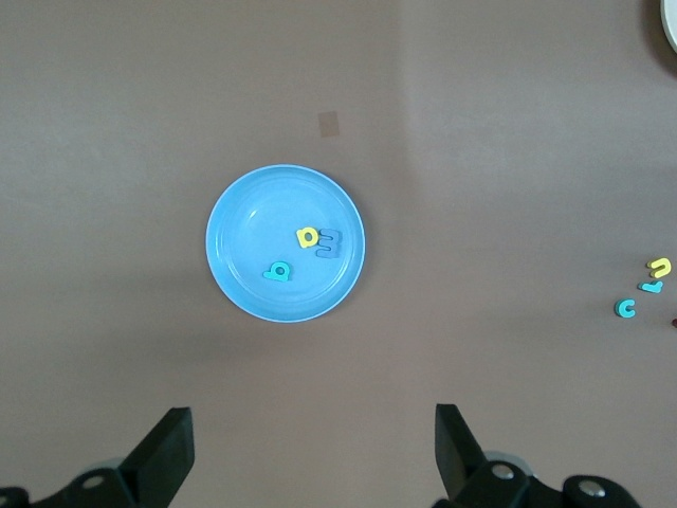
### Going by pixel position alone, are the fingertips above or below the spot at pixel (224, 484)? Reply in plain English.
In the image, the fingertips are above the spot at pixel (224, 484).

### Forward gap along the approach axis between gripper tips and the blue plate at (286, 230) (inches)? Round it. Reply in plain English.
Looking down the gripper's axis, the fingertips are behind the blue plate at (286, 230) by 15 in.

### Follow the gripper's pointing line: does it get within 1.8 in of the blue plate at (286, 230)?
No

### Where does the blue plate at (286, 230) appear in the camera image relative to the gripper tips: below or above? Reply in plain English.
The blue plate at (286, 230) appears above the gripper tips in the camera image.

